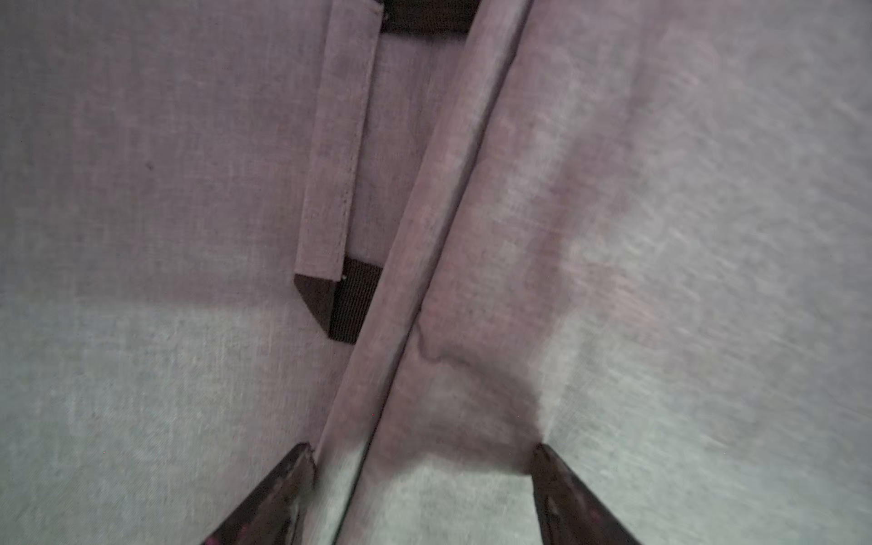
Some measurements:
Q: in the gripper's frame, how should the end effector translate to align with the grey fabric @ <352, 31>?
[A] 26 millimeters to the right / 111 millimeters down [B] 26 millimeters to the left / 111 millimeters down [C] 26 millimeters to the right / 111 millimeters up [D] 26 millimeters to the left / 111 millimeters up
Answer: [D] 26 millimeters to the left / 111 millimeters up
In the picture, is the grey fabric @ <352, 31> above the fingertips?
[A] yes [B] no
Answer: [A] yes
